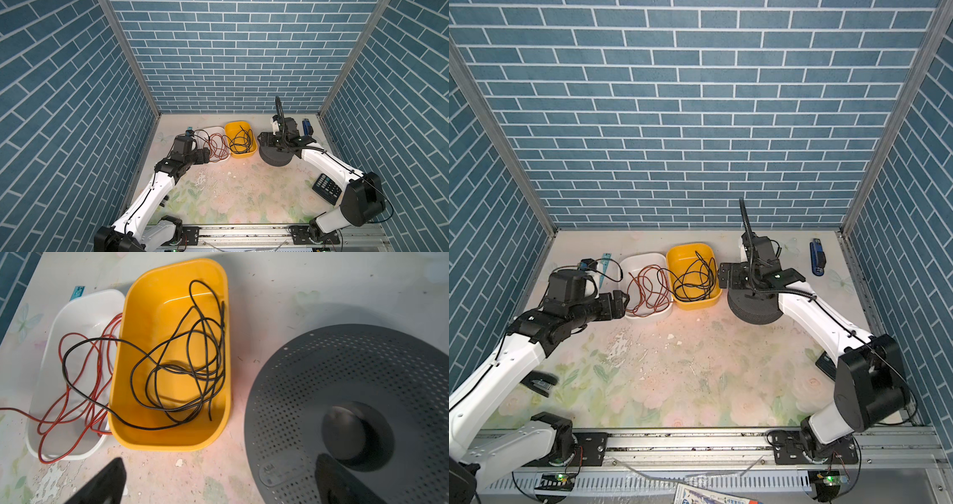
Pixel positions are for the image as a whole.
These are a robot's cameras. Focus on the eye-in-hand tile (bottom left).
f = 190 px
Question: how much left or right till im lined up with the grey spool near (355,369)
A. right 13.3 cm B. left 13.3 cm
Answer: A.

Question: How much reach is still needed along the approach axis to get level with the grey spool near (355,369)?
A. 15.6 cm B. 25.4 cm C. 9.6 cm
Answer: C.

